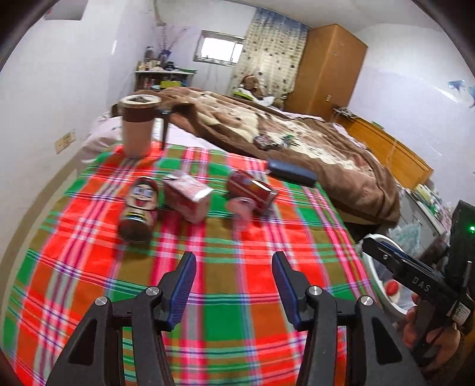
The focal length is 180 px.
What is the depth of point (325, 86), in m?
1.612
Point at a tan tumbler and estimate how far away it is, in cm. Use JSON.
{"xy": [138, 128], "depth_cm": 31.3}
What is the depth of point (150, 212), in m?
0.207
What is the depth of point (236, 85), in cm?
215.3
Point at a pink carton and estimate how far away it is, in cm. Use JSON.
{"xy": [187, 197], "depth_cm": 23.2}
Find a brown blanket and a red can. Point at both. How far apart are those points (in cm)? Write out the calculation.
Brown blanket: at (311, 142), depth ≈ 114.8 cm
Red can: at (252, 190), depth ≈ 29.9 cm
Difference in the image plane ≈ 67.2 cm
Depth difference = 114.8 - 29.9 = 84.9 cm
Total distance = √(difference in the image plane² + depth difference²) = √(67.2² + 84.9²) = 108.3 cm
